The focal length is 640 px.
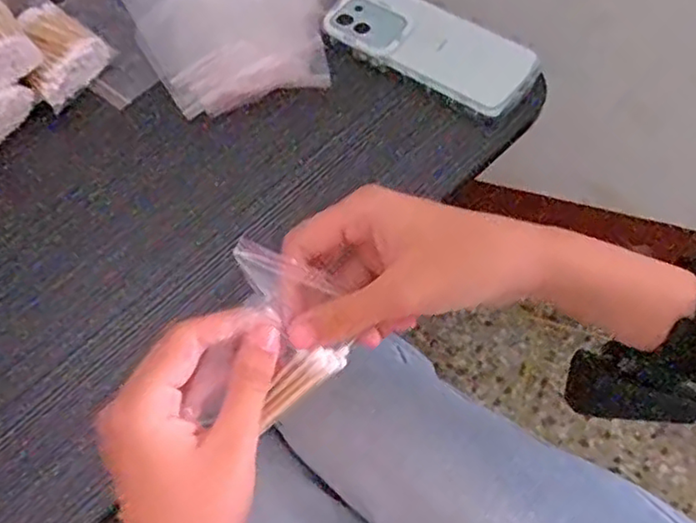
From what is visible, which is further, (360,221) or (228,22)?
(228,22)

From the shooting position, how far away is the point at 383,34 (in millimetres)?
520

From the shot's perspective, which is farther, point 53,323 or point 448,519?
point 53,323

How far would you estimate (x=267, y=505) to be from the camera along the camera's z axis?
37.7 centimetres

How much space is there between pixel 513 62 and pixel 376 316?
0.955ft

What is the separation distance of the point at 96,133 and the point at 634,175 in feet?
1.950

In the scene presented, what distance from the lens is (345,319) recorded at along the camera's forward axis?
0.966ft

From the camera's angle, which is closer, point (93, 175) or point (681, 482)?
point (93, 175)

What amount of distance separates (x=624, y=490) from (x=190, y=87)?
41.8 centimetres

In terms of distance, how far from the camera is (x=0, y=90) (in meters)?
0.486

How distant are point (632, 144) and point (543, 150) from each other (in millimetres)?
105

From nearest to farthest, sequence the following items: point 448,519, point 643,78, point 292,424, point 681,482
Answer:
point 448,519 < point 292,424 < point 643,78 < point 681,482

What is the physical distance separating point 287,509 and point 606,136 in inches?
22.98

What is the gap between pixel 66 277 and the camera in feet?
1.771

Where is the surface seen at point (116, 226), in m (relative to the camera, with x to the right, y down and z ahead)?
(-0.186, -0.026, 0.536)

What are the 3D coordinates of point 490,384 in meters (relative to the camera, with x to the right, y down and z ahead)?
(0.201, 0.173, 0.880)

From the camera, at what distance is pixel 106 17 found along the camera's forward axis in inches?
21.73

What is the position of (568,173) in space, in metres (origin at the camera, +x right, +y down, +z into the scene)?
(0.279, -0.110, 0.809)

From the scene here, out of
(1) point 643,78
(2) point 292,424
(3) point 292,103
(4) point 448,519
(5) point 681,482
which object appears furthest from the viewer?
(5) point 681,482

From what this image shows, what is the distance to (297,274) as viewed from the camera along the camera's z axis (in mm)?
295

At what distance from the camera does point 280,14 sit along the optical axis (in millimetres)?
528

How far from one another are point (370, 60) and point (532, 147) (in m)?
0.367

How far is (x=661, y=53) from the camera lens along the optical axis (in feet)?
2.111
